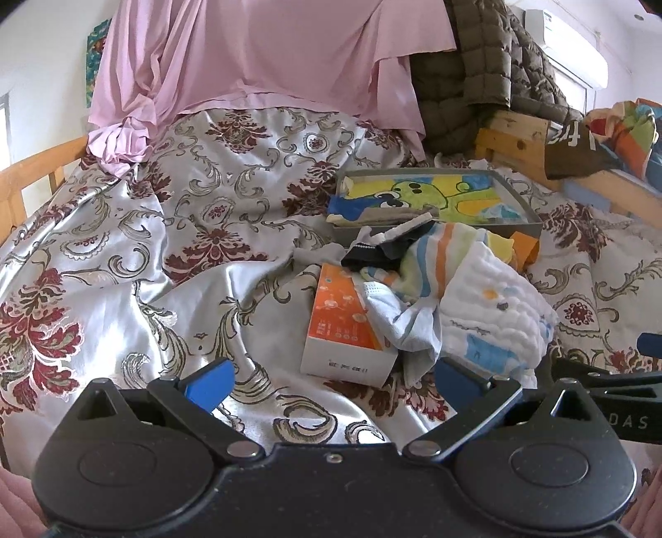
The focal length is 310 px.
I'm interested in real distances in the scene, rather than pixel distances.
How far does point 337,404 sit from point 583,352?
0.27m

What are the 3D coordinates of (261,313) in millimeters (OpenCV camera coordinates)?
(-79, 29, 328)

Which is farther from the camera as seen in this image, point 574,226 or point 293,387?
point 574,226

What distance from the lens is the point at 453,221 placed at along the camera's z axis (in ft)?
1.69

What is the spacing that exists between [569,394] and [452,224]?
0.997ft

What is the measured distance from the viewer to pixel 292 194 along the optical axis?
58.2cm

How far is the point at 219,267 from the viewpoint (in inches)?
12.65

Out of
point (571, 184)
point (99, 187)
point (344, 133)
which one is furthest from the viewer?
point (344, 133)

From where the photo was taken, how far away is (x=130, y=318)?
239 millimetres

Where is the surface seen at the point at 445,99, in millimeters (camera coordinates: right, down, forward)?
(337, -565, 771)

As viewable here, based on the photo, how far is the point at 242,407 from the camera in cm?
22.6

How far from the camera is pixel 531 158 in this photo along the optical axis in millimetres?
598

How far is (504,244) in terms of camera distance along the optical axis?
12.13 inches

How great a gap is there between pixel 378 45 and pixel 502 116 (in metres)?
0.43

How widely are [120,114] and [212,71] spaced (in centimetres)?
36.2

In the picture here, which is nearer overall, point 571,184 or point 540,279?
point 540,279

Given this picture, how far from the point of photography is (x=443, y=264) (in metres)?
0.32

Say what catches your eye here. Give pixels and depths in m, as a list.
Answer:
- dark sock (372, 253): 0.337 m
- glossy silver quilt (174, 232): 0.467 m
- orange-and-white box (348, 327): 0.265 m
- olive puffer jacket (468, 70): 0.656 m
- striped towel (430, 257): 0.325 m
- pink sheet (265, 54): 0.830 m
